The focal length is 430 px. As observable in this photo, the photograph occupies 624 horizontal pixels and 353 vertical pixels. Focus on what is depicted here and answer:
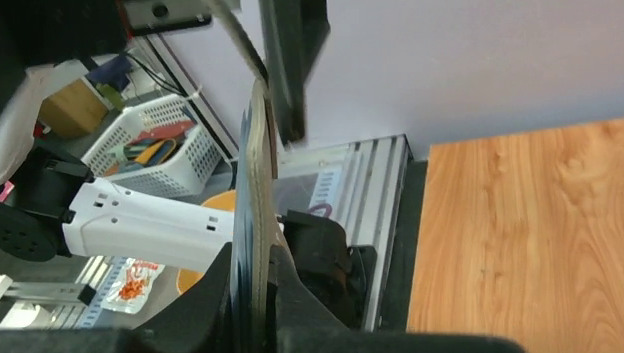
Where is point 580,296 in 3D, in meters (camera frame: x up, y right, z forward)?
(-0.111, 0.245, 0.409)

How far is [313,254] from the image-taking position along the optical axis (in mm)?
393

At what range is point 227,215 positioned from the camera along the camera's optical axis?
15.94 inches

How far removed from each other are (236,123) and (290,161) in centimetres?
11.3

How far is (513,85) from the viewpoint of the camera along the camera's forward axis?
571 mm

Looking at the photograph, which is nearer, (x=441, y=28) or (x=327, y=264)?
(x=327, y=264)

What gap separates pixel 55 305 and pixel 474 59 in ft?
2.543

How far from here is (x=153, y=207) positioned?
1.274ft

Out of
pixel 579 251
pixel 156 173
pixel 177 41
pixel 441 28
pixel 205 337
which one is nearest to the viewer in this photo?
pixel 205 337

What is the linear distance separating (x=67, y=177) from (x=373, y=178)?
40.5 centimetres

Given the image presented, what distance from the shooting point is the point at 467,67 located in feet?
1.871

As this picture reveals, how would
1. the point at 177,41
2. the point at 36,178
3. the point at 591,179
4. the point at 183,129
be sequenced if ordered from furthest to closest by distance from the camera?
the point at 183,129
the point at 177,41
the point at 591,179
the point at 36,178

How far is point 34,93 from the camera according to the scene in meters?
0.297

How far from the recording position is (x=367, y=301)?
0.491m

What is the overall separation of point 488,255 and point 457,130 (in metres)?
0.225

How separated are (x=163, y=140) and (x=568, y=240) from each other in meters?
0.696

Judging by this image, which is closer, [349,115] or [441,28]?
[441,28]

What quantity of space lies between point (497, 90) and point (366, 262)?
282 millimetres

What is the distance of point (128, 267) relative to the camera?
28.11 inches

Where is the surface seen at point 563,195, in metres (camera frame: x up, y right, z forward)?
(-0.022, 0.274, 0.493)

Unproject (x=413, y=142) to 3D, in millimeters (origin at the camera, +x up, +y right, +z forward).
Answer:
(51, 154, 678)

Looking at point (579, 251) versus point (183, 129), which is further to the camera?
point (183, 129)

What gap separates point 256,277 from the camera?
0.095 m
